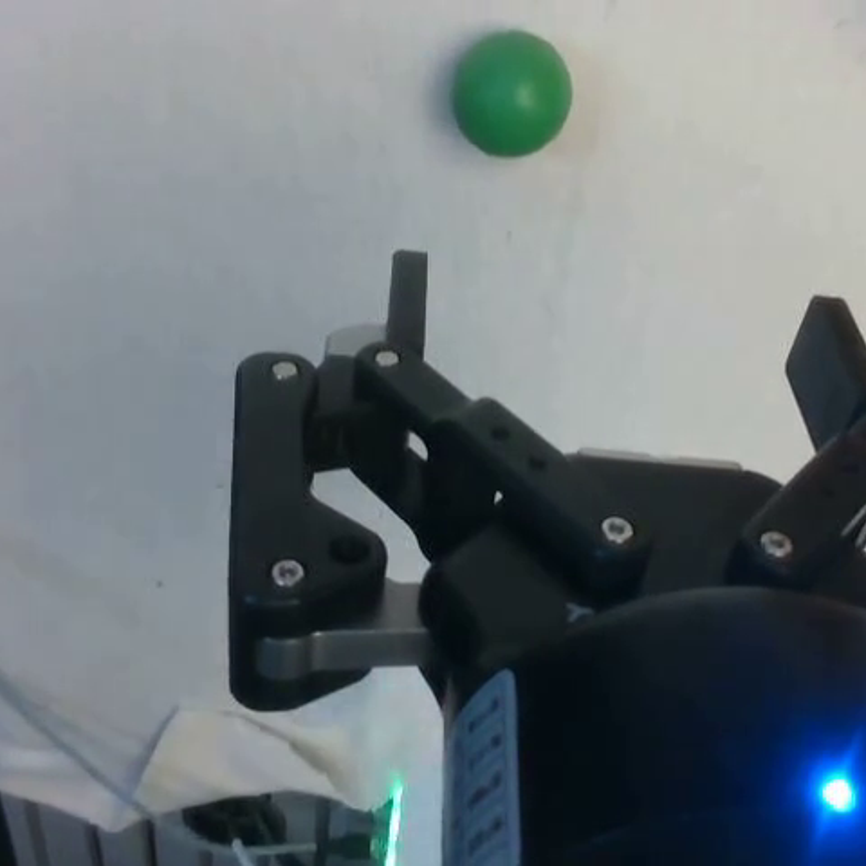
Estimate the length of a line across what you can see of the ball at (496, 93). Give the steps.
Actual size ≈ 4.3 cm
Edges: (450, 93), (572, 93)
Size in pixels = 572 − 450 = 122 px
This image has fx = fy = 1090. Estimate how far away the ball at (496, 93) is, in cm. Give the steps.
Depth = focal length × actual size / size in pixels = 1090 × 4.3 / 122 = 38.4 cm
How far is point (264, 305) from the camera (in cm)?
48.9
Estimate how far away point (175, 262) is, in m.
0.477
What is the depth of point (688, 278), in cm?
46.7
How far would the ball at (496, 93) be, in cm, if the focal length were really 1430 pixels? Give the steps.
Depth = focal length × actual size / size in pixels = 1430 × 4.3 / 122 = 50.4 cm
